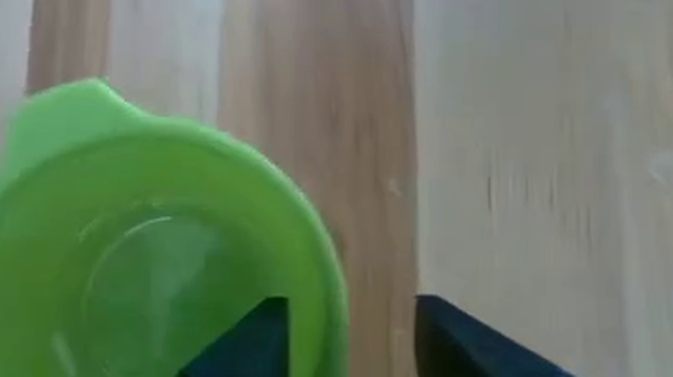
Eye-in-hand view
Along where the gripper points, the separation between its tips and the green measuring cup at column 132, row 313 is 1.3 centimetres.
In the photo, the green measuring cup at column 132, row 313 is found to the left of the gripper.
